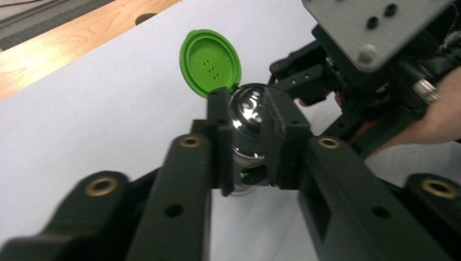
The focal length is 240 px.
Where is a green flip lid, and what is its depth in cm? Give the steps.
Position in the image: (211, 62)
Edge pixels: (180, 70), (236, 53)
Apparent span = √((236 - 180)² + (70 - 53)²) = 59 px
Real span ≈ 3.7 cm
Depth = focal length × real span / apparent span = 240 × 3.7 / 59 = 15.1 cm
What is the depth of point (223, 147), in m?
0.08
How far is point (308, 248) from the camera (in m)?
0.19
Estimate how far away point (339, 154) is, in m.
0.07
